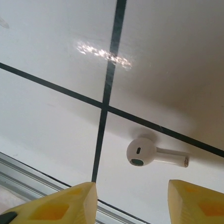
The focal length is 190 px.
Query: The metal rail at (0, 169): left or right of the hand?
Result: Left
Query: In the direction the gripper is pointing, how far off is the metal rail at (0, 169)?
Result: 92 millimetres
